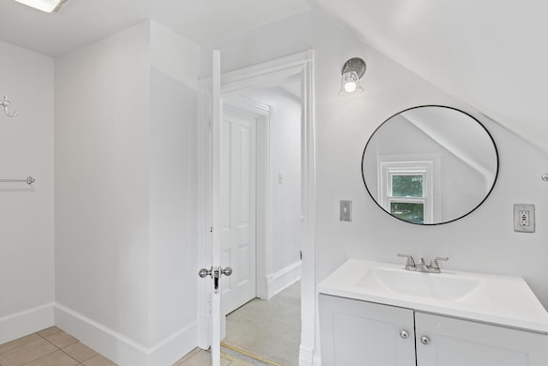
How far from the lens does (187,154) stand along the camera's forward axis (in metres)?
2.41

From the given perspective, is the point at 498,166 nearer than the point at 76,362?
Yes

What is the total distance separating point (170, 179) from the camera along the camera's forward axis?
2.27m

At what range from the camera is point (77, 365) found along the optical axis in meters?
2.21

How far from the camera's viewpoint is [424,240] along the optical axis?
162 centimetres

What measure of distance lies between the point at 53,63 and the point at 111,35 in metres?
0.92

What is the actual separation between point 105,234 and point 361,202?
6.35 feet

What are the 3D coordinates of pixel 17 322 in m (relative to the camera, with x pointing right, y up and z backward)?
(-2.16, -1.17, -2.59)

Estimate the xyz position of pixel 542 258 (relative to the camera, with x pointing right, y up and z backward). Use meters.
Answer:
(1.23, -0.34, -1.37)

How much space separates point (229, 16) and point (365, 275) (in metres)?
1.85

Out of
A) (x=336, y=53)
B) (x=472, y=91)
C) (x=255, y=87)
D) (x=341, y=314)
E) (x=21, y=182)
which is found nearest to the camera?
(x=472, y=91)

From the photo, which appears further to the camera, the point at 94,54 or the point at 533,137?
the point at 94,54

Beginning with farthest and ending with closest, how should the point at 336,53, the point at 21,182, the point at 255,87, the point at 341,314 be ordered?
1. the point at 21,182
2. the point at 255,87
3. the point at 336,53
4. the point at 341,314

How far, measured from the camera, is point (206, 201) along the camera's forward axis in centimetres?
243

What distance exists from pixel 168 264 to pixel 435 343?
178 cm

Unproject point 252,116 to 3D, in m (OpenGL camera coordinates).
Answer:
(-0.23, 0.71, -3.24)

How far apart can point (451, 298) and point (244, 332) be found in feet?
5.83

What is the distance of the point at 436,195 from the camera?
1.57 m

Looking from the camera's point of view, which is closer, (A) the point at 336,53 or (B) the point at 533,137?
(B) the point at 533,137

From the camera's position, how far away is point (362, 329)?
1251 mm

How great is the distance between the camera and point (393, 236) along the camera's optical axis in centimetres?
169

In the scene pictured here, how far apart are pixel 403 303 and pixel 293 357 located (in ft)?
4.52

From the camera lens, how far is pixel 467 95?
43.8 inches
